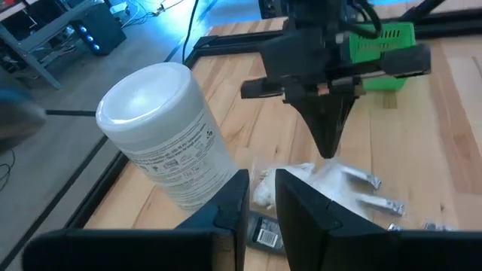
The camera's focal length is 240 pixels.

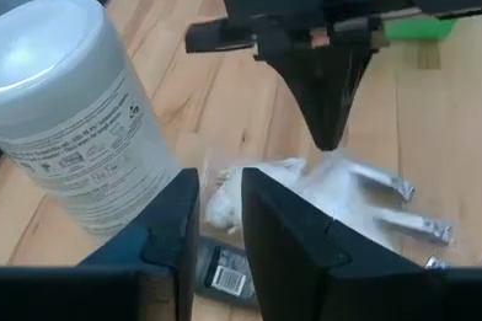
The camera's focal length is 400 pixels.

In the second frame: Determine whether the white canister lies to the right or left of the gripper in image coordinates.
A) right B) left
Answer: B
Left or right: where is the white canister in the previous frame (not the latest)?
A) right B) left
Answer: B
